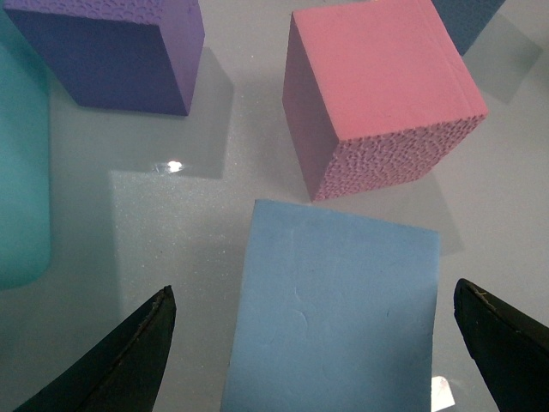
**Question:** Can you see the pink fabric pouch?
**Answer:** nope

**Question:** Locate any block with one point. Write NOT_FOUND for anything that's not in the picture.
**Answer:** (330, 310)

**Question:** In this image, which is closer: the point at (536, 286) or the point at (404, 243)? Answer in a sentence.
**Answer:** The point at (404, 243) is nearer.

